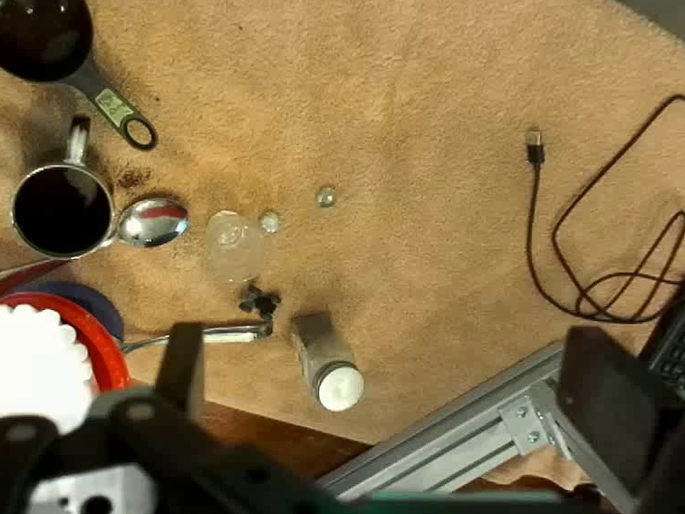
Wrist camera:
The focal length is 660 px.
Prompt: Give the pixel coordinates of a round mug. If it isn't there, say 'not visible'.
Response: (63, 209)

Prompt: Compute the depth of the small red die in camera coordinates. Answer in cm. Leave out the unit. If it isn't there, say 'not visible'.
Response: not visible

